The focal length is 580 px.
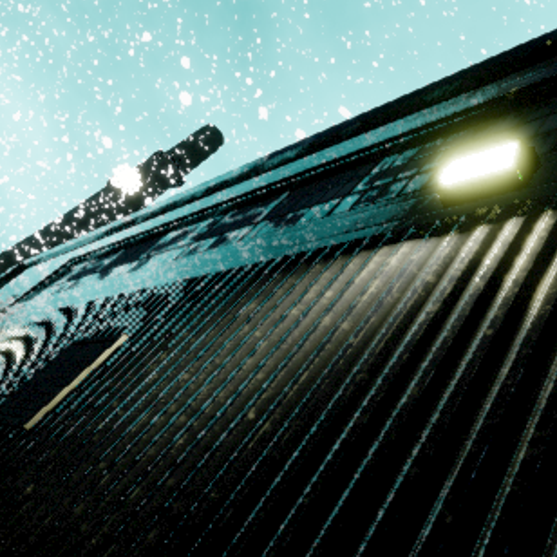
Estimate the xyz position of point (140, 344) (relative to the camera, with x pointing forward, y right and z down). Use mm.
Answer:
(4232, -1015, 491)

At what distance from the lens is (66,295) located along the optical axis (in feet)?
25.5

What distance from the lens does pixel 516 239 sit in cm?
259

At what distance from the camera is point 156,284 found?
5528 millimetres

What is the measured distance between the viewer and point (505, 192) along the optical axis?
121 inches

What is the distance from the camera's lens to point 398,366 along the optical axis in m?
2.24

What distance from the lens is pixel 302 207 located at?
566 cm

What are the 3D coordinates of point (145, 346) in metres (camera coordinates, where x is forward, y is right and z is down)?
(4.13, -0.95, 0.49)

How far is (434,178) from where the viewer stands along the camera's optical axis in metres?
4.33

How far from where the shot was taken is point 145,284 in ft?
18.9

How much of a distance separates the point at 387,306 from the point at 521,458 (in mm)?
1216

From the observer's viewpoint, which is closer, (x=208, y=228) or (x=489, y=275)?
(x=489, y=275)

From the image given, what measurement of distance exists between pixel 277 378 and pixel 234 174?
218 inches

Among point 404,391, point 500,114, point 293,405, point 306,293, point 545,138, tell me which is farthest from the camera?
point 500,114

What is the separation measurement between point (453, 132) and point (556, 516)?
4.21 meters

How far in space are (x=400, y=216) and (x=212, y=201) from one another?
4530 millimetres

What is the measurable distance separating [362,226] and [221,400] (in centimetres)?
161

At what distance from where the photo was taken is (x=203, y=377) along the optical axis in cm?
314

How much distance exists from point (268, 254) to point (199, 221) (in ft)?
12.0

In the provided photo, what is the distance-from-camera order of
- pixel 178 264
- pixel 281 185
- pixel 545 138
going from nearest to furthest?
pixel 545 138
pixel 178 264
pixel 281 185

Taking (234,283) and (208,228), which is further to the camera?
(208,228)

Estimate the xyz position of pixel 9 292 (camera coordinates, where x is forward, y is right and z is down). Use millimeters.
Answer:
(11739, -5420, 294)

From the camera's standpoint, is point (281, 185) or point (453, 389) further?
point (281, 185)
